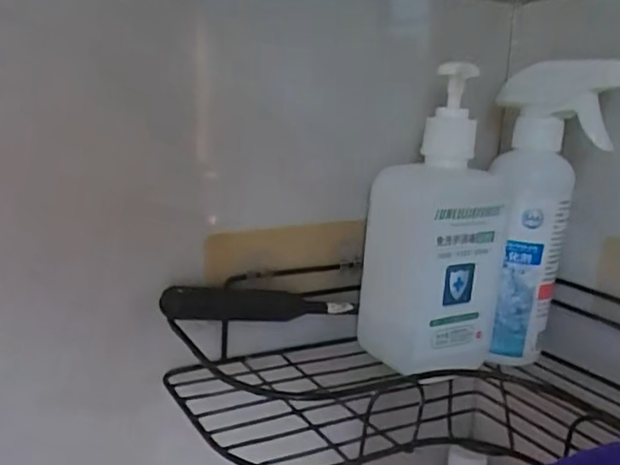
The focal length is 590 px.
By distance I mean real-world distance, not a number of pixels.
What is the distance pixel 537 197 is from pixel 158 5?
26.4cm

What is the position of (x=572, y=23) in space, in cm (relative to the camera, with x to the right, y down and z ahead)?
(19.3, -15.4, 45.0)

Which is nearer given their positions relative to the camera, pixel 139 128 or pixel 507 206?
pixel 139 128

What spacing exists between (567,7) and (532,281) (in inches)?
8.02

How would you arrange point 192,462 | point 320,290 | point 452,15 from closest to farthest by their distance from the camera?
1. point 192,462
2. point 320,290
3. point 452,15

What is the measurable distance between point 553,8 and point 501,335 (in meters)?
0.245

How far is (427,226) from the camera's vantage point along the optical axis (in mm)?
357

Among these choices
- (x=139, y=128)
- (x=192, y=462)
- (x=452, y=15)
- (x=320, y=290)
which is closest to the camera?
(x=139, y=128)

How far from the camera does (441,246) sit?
1.199ft

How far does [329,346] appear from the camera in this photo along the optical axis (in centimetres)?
42.6

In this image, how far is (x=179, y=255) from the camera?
34.1 cm

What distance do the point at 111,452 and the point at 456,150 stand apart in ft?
0.919

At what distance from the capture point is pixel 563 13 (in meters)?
0.447

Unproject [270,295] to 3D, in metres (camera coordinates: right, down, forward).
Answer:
(-0.025, 0.040, 0.373)

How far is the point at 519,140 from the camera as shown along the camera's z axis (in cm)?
41.7

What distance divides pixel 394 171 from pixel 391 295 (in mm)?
81

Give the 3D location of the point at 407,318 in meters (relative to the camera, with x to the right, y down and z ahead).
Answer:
(0.061, 0.054, 0.373)

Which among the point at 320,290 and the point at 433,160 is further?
the point at 320,290

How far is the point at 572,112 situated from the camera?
40.1 cm

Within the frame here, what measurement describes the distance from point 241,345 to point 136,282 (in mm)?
86

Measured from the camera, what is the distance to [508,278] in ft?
1.334

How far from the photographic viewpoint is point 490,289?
398 mm

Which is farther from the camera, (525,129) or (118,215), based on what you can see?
(525,129)
